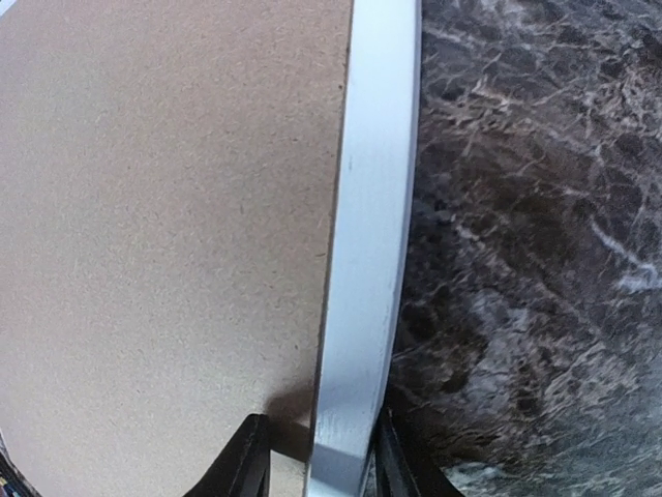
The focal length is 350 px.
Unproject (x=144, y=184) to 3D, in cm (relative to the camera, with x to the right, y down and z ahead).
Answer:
(-5.8, -2.1, 10.5)

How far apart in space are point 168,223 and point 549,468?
0.14 meters

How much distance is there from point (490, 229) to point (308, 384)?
0.212ft

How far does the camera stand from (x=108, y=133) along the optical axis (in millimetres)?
109

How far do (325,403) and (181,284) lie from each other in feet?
0.18

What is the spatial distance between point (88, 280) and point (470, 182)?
0.13 m

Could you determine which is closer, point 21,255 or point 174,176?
point 174,176

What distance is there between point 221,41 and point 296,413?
0.12 m

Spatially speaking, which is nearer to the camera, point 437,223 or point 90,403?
point 437,223

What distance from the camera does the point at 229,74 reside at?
96 mm

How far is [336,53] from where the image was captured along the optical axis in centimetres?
8.7

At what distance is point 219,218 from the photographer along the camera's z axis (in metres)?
0.10

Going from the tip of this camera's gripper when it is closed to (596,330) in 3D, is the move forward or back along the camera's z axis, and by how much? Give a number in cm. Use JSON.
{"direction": "back", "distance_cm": 2.1}

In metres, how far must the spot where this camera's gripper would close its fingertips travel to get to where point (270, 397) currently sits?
0.02

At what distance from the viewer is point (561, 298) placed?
7.6 centimetres

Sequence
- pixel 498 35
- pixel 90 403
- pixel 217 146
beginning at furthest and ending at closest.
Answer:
pixel 90 403 > pixel 217 146 > pixel 498 35

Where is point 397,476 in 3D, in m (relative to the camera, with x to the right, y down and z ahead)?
(0.018, 0.054, 0.071)

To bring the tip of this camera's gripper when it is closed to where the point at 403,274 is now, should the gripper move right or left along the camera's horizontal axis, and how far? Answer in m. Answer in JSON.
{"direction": "right", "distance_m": 0.021}

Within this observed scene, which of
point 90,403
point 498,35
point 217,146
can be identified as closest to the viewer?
point 498,35

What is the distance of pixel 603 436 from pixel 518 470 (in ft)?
0.09

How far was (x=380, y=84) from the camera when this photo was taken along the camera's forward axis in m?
0.08

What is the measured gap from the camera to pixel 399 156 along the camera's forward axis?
0.08 m

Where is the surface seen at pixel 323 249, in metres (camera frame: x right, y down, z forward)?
(0.000, 0.000, 0.092)

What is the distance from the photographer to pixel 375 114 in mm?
83

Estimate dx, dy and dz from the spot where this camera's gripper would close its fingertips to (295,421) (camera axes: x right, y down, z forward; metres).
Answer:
(-0.008, 0.000, 0.004)

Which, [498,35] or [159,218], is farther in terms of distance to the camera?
[159,218]

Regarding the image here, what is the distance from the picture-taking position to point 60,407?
12.9 centimetres
